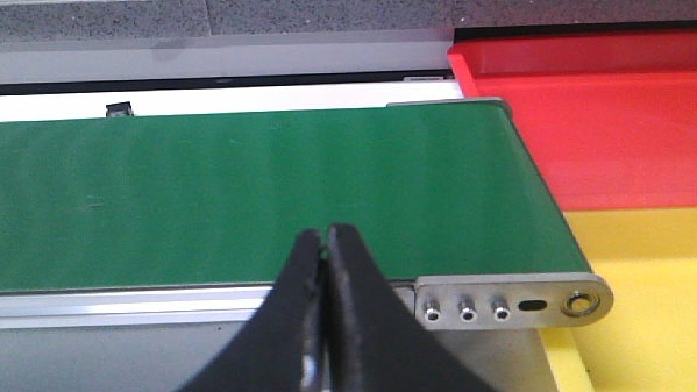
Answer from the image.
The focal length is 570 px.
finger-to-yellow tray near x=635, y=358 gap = 23.1 cm
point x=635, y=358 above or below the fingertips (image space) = below
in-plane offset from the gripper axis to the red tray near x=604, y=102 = right by 23.2 cm, down by 9.0 cm
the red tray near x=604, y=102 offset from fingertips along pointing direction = 36.5 cm
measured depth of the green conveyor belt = 29.9 cm
